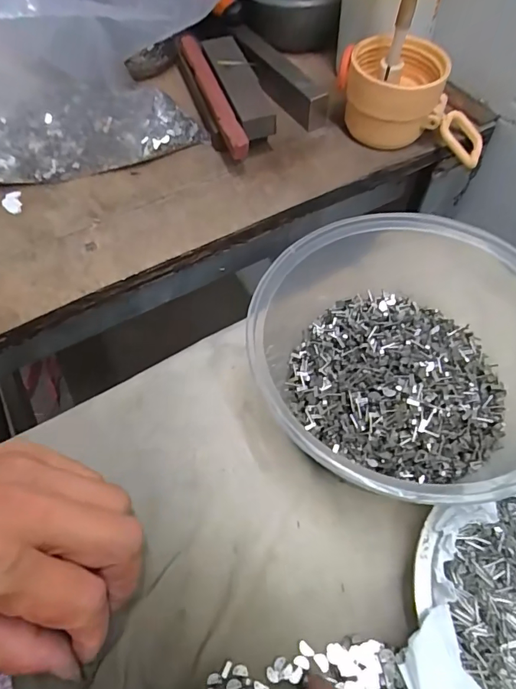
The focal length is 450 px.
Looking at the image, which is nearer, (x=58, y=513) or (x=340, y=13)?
(x=58, y=513)

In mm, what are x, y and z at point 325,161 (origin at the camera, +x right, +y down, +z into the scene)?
(48, -130, 323)

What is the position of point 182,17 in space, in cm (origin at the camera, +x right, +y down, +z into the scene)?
(-4.1, -17.8, 24.7)

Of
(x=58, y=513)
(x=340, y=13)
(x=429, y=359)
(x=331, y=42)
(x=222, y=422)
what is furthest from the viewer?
(x=331, y=42)

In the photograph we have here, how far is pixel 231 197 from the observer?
1.005 ft

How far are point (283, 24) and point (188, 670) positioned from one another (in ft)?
1.397

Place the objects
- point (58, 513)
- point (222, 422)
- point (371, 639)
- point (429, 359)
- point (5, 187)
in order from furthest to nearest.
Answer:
point (5, 187), point (222, 422), point (429, 359), point (371, 639), point (58, 513)

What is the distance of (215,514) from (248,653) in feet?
0.192

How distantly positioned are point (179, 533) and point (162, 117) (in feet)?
0.891

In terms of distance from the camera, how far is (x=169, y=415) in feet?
0.836

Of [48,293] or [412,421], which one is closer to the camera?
[412,421]

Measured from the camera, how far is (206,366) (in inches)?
10.84

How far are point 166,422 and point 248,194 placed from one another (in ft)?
0.527

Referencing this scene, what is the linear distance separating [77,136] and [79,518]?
26.4cm

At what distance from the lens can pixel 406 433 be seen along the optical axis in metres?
0.213

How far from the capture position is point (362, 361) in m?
0.230

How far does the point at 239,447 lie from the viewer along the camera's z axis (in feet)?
0.793

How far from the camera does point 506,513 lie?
0.218 meters

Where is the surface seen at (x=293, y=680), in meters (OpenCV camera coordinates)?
(0.015, 0.139, 0.188)

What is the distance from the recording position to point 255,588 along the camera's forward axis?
0.672ft

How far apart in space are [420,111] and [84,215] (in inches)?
9.05

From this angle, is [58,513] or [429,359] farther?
[429,359]

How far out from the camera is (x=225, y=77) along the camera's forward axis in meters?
0.326
